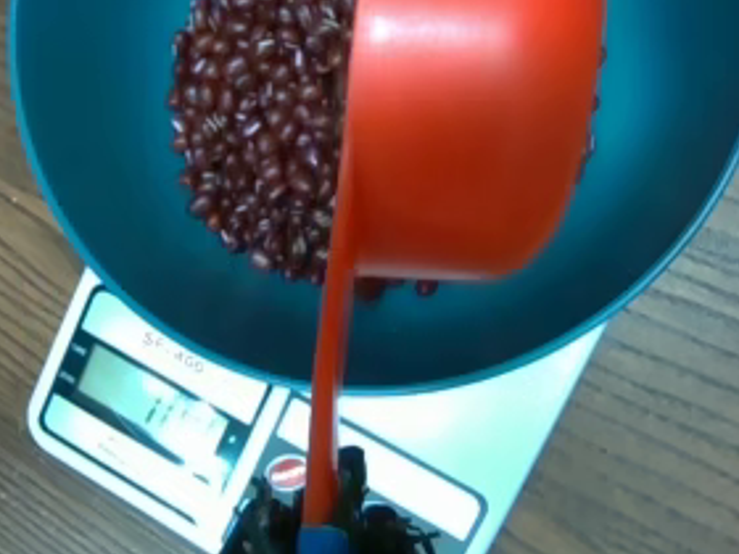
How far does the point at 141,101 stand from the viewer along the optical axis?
0.234 meters

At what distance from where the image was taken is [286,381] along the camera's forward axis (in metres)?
0.183

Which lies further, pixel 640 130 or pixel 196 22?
pixel 196 22

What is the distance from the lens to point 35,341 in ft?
0.995

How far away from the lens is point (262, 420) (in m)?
0.268

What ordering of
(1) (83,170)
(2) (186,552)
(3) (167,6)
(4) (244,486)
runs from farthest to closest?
(2) (186,552) → (4) (244,486) → (3) (167,6) → (1) (83,170)

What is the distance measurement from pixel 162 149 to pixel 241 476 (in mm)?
107

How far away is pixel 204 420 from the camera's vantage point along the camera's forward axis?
27.5 cm

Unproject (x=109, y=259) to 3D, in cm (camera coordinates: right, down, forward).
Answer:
(-6.0, -0.4, 19.4)

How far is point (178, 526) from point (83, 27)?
0.158 metres

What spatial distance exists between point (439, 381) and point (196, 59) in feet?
0.402

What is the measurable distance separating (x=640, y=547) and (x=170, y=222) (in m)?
0.172

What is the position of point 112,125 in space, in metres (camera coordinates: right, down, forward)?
(-0.068, -0.040, 0.221)

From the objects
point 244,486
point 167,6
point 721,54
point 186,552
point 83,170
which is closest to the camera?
point 721,54

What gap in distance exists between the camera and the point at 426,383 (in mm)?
176

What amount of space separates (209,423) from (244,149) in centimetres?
9.2

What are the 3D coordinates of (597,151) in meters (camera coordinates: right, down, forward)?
(0.061, -0.034, 0.229)

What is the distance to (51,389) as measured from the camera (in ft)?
0.929

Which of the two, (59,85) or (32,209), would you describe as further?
(32,209)

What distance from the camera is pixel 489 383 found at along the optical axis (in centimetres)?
25.4

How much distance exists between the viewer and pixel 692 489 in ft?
0.874

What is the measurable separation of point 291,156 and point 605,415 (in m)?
0.127

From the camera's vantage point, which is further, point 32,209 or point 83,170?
point 32,209
